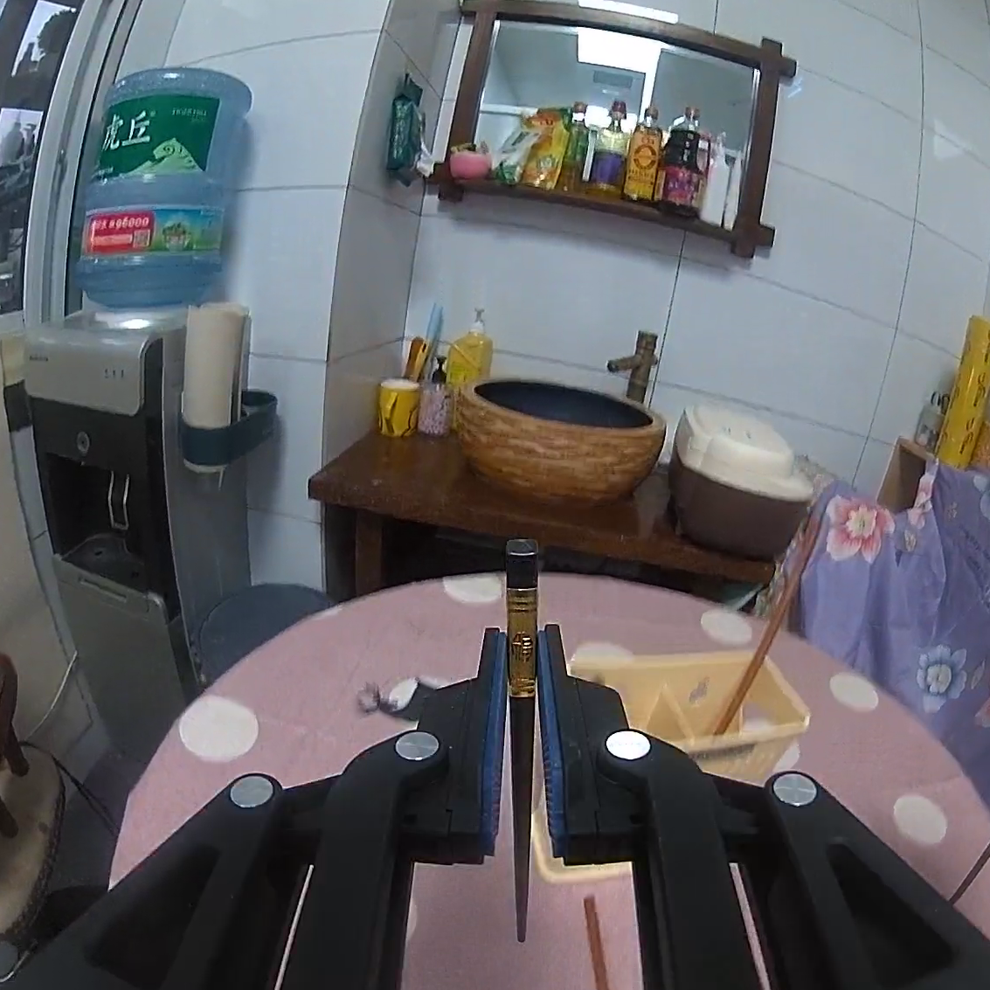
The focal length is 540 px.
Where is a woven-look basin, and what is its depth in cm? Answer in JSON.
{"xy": [537, 438], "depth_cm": 82.7}
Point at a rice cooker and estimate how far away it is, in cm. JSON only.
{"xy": [741, 497], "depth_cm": 76.2}
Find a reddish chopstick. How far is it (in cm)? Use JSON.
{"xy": [591, 911], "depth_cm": 28.3}
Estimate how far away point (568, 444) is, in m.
0.822
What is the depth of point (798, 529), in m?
0.881
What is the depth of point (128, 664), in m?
0.783
